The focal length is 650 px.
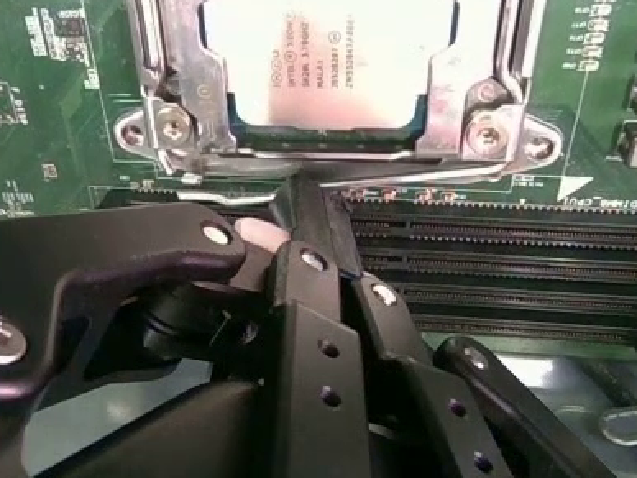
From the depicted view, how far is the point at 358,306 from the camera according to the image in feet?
0.39

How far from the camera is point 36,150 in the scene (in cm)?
16.4

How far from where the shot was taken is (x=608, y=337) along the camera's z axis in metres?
0.18

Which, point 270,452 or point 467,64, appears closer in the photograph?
point 270,452

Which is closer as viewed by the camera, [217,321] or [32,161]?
[217,321]

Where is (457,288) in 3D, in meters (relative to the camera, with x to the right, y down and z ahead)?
(0.036, 0.013, 0.173)

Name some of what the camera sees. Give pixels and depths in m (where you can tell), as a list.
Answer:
- cpu (329, 17): 0.131 m
- thin latch wire (439, 174)

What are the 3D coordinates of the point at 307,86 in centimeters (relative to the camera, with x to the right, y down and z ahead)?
(-0.2, -3.2, 13.9)

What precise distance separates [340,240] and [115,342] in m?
0.05

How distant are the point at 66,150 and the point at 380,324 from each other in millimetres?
97

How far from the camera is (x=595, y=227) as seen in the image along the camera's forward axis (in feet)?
0.52

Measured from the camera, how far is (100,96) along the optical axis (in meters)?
0.15

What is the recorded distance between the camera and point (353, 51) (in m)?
0.13

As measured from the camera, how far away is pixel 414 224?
0.532 ft

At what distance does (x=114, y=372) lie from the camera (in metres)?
0.11

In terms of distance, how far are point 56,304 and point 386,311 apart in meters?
0.06

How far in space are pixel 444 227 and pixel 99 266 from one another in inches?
3.83

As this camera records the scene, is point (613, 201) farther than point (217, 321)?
Yes
